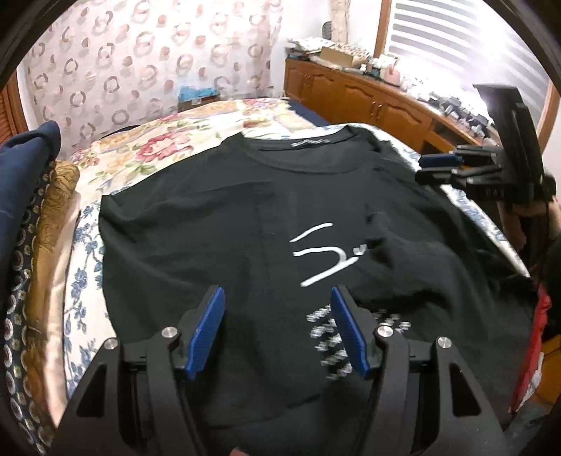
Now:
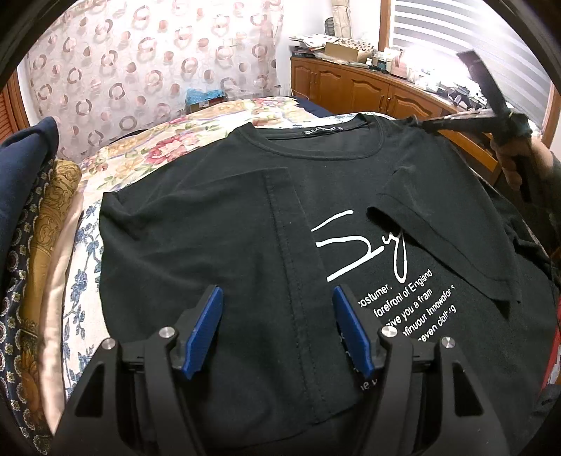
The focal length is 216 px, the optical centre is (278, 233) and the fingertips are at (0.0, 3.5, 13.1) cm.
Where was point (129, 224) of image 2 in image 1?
[127, 227]
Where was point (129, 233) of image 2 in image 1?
[127, 236]
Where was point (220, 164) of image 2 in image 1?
[212, 173]
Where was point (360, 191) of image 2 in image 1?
[339, 205]
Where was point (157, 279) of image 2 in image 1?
[155, 280]
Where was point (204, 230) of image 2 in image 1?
[197, 237]
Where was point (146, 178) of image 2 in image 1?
[142, 182]
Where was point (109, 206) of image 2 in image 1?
[108, 209]
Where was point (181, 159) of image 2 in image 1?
[175, 165]
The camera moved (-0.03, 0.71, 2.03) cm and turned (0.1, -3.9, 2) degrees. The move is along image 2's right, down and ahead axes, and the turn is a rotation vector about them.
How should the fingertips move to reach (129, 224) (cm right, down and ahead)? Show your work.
Match in image 1: (127, 227)
Lens distortion: too large to triangulate
Estimated depth ~ 14.5 cm
Right of the camera ~ -12.1 cm
Down from the camera ~ -0.7 cm
From the fingertips = (right, down, depth) - fingertips = (-12.1, -0.7, 14.5) - (0.0, 3.5, 13.1) = (-12.1, -4.2, 1.4) cm
Between the fingers? no
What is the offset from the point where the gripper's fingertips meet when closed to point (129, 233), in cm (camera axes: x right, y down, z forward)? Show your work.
Match in image 1: (127, 236)
Lens distortion: too large to triangulate
Estimated depth ~ 14.2 cm
Right of the camera ~ -11.9 cm
Down from the camera ~ 0.0 cm
From the fingertips = (right, down, depth) - fingertips = (-11.9, 0.0, 14.2) - (0.0, 3.5, 13.1) = (-11.9, -3.5, 1.1) cm
Between the fingers? no
